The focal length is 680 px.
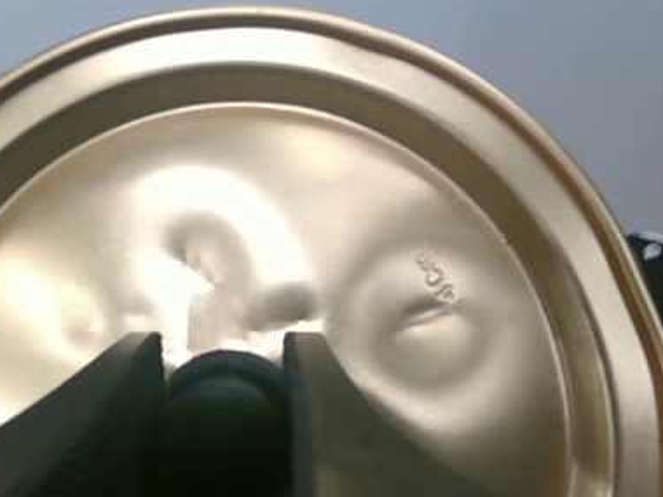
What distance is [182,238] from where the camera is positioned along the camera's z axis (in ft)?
0.472

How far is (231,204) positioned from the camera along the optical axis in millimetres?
145

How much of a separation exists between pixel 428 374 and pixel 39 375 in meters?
0.080

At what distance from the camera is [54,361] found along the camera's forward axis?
0.461ft

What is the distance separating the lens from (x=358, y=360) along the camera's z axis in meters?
0.144

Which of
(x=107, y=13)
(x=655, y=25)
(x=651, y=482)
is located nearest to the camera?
(x=651, y=482)

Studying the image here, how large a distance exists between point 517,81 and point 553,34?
4.7 centimetres

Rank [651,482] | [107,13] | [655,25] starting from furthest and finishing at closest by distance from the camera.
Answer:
[655,25]
[107,13]
[651,482]

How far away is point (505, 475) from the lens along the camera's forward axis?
14.3 cm

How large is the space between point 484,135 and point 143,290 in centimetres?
7.8

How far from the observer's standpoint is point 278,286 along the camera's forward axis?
0.473ft

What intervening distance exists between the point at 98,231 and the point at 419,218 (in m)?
0.069

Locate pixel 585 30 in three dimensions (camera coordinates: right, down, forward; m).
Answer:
(0.198, -0.171, 0.528)

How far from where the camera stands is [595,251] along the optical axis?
0.459 ft

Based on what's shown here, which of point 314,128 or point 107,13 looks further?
point 107,13

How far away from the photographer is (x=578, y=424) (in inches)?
5.68

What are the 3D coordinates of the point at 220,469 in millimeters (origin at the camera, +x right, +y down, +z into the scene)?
(-18, 36, 114)

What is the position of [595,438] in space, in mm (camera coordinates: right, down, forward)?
(52, 37, 141)

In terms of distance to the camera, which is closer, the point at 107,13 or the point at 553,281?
the point at 553,281

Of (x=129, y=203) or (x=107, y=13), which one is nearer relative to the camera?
(x=129, y=203)

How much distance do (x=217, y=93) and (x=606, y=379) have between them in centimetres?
9.9

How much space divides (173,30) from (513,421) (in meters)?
0.108

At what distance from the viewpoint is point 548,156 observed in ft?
0.461
